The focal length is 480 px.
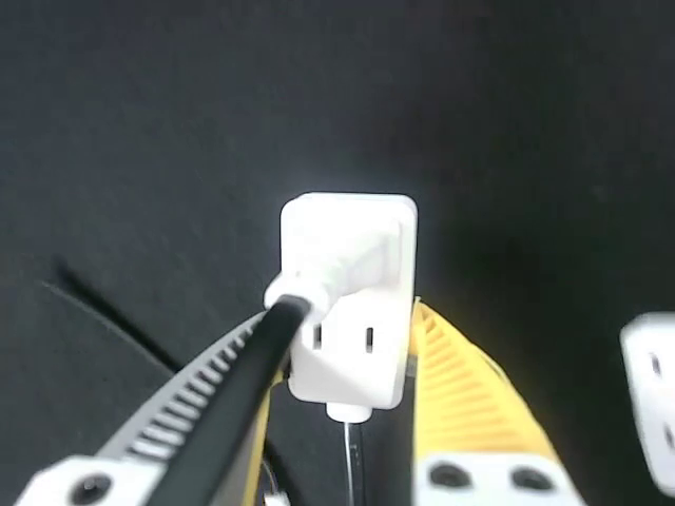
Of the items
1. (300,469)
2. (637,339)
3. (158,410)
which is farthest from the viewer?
(300,469)

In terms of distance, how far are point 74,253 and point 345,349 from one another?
127 millimetres

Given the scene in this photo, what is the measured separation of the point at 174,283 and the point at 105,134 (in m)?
0.07

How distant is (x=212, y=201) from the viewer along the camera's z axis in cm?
18.3

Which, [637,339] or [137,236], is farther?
[137,236]

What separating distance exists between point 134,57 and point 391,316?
0.485ft

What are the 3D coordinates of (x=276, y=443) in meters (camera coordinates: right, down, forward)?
(-0.018, 0.071, 0.175)

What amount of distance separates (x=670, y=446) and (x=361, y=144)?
0.14 meters

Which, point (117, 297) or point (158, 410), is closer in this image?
point (158, 410)

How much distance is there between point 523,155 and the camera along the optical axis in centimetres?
16.8

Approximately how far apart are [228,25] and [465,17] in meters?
0.09

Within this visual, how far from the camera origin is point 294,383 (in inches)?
4.85

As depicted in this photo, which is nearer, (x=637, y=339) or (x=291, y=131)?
(x=637, y=339)

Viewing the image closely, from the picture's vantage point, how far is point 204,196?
0.601 ft

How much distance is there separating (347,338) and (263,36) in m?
0.12

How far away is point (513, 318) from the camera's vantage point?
0.546ft

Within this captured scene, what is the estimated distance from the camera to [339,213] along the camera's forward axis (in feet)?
0.37

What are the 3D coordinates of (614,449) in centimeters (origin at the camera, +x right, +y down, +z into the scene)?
(9.6, 6.7, 16.0)

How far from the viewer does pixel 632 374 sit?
0.490ft

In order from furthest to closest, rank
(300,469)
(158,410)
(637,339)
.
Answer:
1. (300,469)
2. (637,339)
3. (158,410)

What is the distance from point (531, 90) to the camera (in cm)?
16.9

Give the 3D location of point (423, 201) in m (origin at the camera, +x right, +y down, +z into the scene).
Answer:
(0.035, -0.016, 0.172)

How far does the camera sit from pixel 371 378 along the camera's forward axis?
12.0cm
